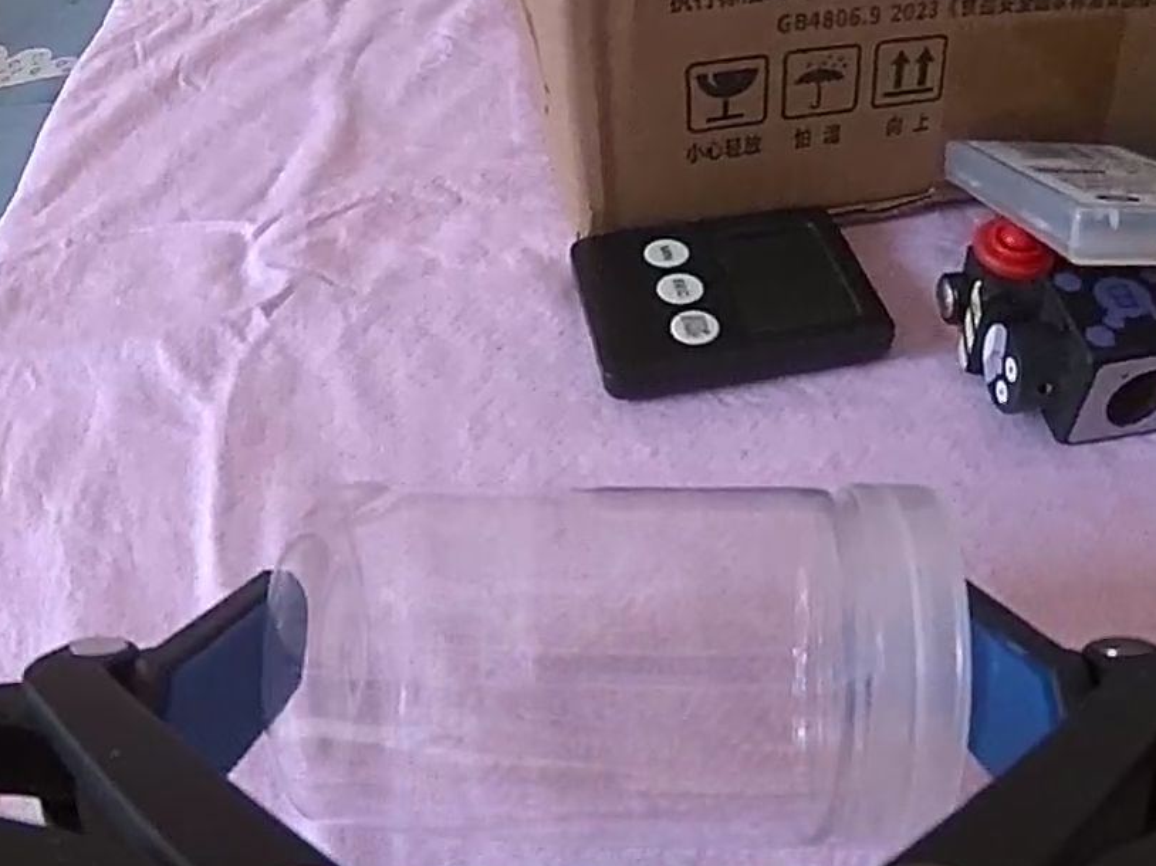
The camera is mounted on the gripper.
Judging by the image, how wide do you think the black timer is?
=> 68 mm.
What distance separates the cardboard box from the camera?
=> 238 mm.
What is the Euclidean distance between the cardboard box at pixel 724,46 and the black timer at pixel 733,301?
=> 59 mm.
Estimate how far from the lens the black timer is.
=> 245 mm.
